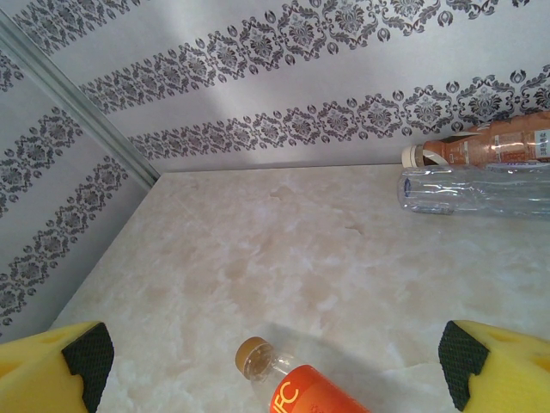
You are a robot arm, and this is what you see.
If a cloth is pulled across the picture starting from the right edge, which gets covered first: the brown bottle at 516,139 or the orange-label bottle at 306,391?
the brown bottle

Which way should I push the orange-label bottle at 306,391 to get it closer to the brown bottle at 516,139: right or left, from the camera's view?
right

